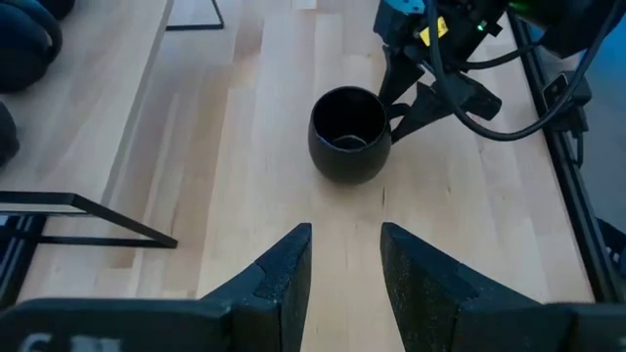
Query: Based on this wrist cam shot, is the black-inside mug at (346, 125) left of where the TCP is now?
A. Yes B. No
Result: B. No
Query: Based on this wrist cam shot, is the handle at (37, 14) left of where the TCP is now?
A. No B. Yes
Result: B. Yes
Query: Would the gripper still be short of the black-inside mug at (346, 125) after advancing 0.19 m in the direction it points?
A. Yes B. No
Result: A. Yes
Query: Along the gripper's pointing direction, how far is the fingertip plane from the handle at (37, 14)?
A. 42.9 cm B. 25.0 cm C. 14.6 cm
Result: B. 25.0 cm
